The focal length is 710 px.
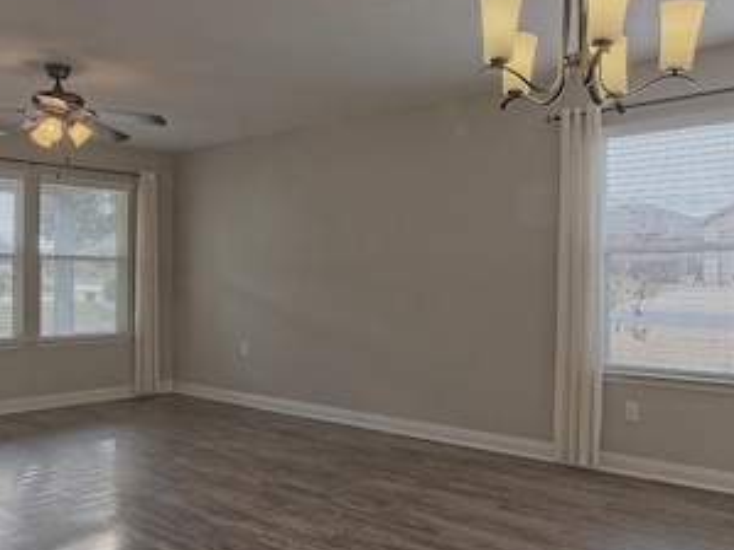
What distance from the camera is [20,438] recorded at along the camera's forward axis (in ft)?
18.1

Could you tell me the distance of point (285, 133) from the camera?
6.87 meters

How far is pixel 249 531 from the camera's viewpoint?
355 centimetres

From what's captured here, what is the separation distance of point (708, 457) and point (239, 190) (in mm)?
4900

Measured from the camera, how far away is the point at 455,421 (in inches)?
219

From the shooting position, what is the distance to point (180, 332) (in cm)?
790

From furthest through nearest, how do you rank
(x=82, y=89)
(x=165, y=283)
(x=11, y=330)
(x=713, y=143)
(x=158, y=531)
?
(x=165, y=283) > (x=11, y=330) > (x=82, y=89) > (x=713, y=143) > (x=158, y=531)

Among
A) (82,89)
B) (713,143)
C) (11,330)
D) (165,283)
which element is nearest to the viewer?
(713,143)

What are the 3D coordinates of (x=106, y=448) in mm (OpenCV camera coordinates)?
(-1930, 1282, 5210)

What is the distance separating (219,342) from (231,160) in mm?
1902

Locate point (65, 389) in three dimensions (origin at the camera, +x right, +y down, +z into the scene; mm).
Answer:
(-3015, 1140, 7015)

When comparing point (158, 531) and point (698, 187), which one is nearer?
point (158, 531)

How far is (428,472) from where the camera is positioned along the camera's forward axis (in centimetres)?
472

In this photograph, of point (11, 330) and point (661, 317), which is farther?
point (11, 330)

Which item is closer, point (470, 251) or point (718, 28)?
point (718, 28)

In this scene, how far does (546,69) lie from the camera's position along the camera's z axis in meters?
4.95

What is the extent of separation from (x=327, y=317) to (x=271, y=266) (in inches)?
35.9

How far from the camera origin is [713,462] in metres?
4.38

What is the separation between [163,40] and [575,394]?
3.46m

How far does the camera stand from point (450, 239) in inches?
222

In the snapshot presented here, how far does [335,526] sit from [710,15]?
337 centimetres

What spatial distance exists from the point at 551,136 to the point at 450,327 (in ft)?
5.35

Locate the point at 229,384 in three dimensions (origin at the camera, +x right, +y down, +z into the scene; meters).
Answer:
(-1.43, 1.13, 7.33)
